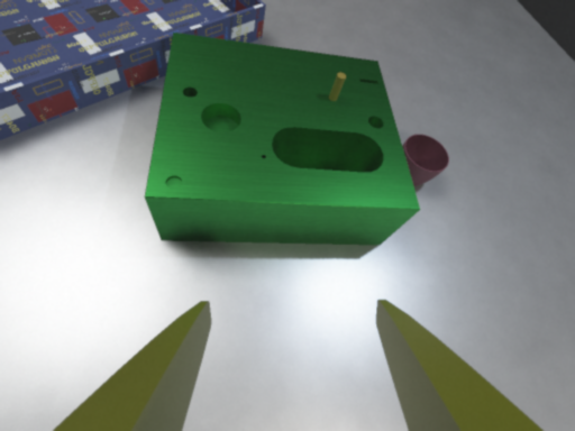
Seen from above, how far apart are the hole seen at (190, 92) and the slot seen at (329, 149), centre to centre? 133 mm.
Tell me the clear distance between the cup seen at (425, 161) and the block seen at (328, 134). 31 mm.
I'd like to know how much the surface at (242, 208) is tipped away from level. 90°.
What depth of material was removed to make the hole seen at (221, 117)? 16 mm.
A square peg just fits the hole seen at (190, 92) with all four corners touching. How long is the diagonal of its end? 13 mm.
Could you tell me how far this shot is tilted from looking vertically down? 30°.
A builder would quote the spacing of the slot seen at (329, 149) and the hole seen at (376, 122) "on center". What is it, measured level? 65 mm.
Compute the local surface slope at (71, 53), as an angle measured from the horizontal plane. 0°.
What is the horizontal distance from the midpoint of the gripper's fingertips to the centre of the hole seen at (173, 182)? 129 mm.
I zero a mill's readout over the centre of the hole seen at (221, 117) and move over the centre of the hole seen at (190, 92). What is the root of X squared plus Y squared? 39 mm.
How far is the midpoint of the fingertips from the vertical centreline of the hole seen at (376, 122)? 220 mm.
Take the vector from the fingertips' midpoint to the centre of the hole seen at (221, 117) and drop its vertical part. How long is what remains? 182 mm.
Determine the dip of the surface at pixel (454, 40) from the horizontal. 0°.
